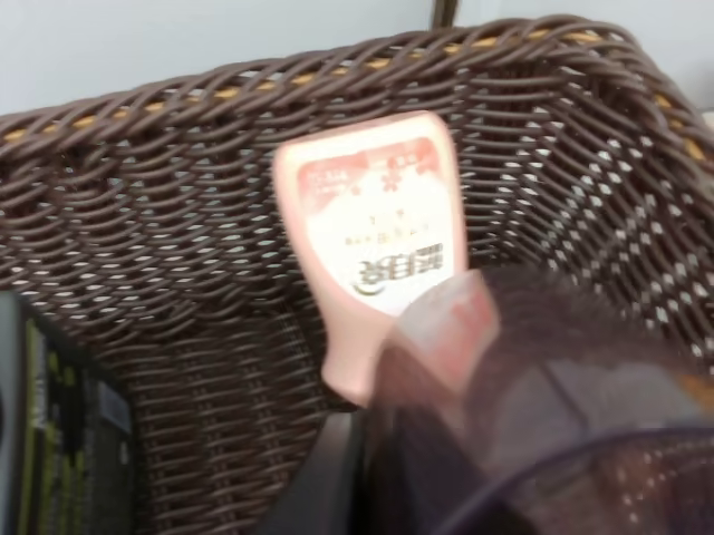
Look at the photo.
How far back from the lens is the point at (399,268) (cm)? about 20.4 cm
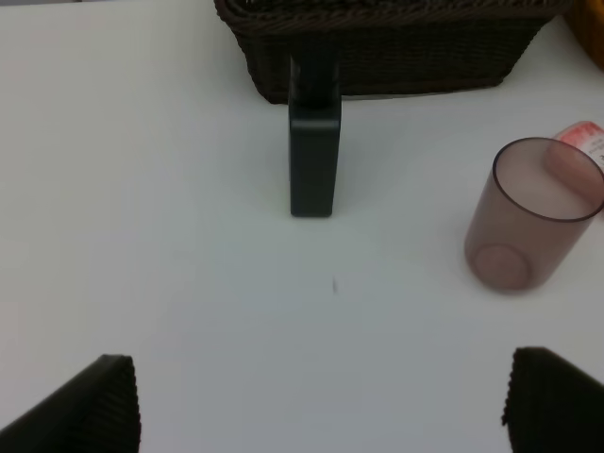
How far back from the lens is the point at (39,300) (cm)? about 39.9 cm
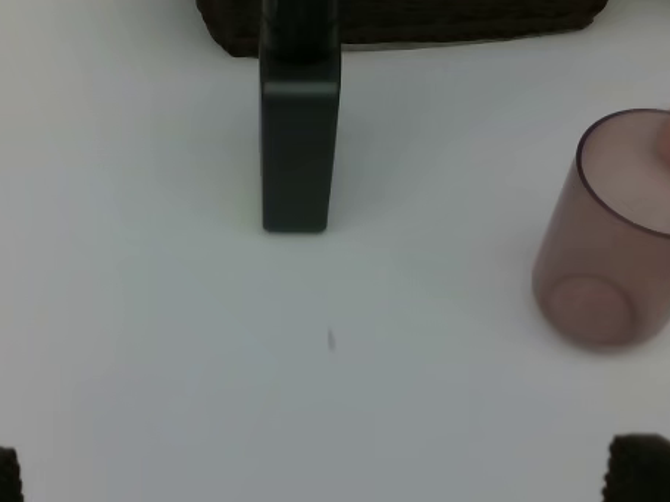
How far back from the lens is the point at (644,148) (cm)? about 38.3 cm
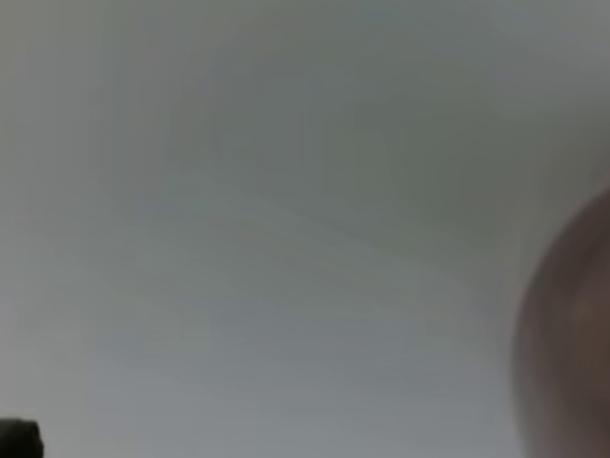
How far back from the lens is the point at (57,91) (cm)? about 18.6 cm
